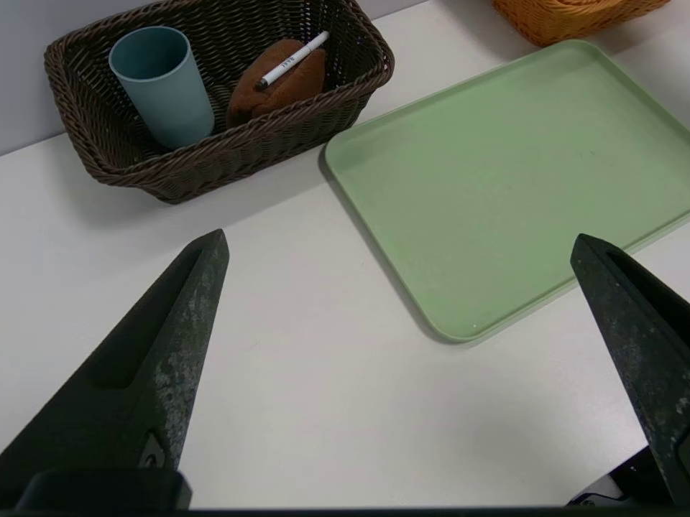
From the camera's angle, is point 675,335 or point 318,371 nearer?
point 675,335

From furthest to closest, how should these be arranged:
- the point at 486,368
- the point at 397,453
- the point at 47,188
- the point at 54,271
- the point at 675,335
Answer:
the point at 47,188
the point at 54,271
the point at 486,368
the point at 397,453
the point at 675,335

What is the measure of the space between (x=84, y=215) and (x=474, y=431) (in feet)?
1.448

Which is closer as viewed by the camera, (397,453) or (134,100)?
(397,453)

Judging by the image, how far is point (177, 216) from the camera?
0.490 m

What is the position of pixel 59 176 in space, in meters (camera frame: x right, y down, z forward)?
(-0.313, -0.090, 0.520)

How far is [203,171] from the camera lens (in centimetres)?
44.7

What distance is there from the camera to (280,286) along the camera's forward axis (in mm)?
448

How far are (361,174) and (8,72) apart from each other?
364 mm

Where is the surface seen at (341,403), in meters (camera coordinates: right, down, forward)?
(-0.003, 0.124, 0.395)

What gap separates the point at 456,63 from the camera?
57.7cm

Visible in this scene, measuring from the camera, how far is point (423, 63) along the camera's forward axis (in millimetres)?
580

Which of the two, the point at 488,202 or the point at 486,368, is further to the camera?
the point at 488,202

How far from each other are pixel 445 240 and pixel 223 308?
22.5cm

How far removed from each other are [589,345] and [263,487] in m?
0.307

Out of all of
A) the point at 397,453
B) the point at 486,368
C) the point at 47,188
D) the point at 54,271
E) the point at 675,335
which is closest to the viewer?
the point at 675,335

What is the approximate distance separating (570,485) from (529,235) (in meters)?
0.228

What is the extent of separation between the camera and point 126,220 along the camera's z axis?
1.609 feet

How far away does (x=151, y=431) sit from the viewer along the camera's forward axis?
7.9cm

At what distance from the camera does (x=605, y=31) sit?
597 mm

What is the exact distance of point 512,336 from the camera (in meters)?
0.415

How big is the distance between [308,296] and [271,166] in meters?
0.162

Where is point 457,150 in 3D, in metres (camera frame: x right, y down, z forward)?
(0.126, -0.120, 0.511)
